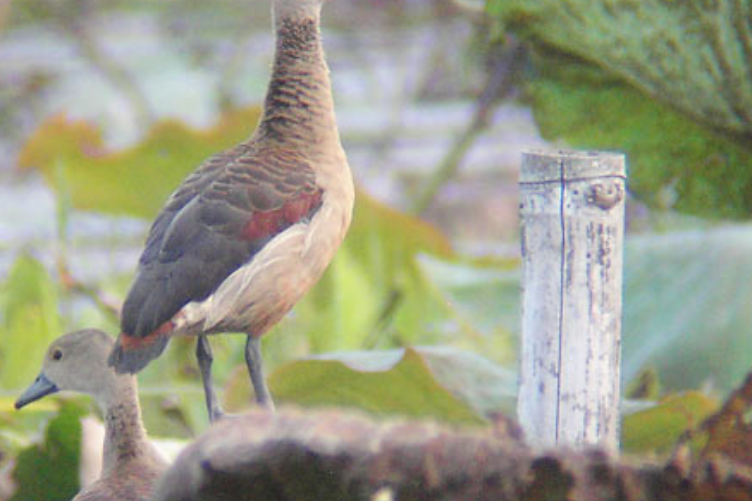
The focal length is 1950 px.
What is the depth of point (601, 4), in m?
1.599
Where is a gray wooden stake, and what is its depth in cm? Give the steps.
Location: (570, 296)
Endpoints: (570, 441), (573, 152)
Size in pixels = sqrt((573 - 570)**2 + (441 - 152)**2) = 289 px
Physical size ~ 17.9 cm
Distance = focal length * physical size / size in pixels = 1950 * 17.9 / 289 = 120.8 cm
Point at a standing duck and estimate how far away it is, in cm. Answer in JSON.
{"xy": [258, 190], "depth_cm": 128.6}
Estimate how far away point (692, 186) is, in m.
1.777
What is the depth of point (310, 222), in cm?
130.8
